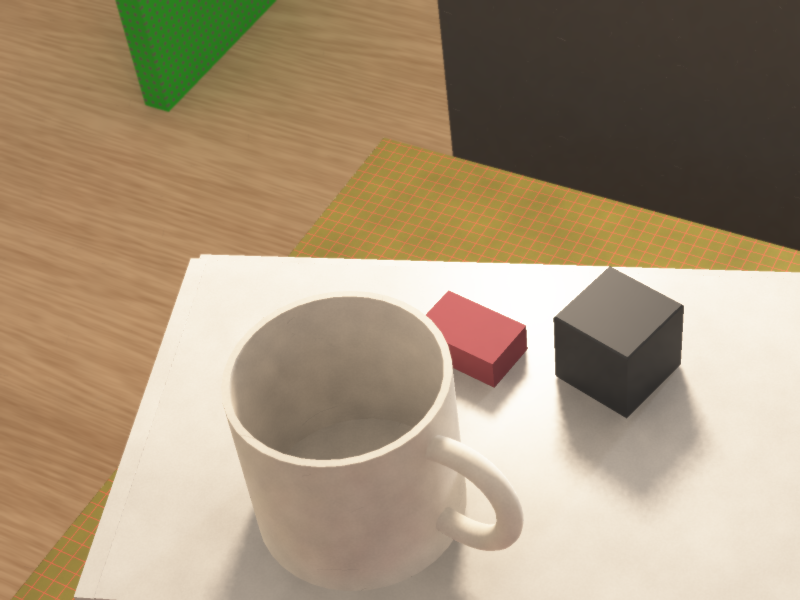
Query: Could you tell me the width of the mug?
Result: 8.4 cm
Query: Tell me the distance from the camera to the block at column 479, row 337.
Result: 63.2 cm
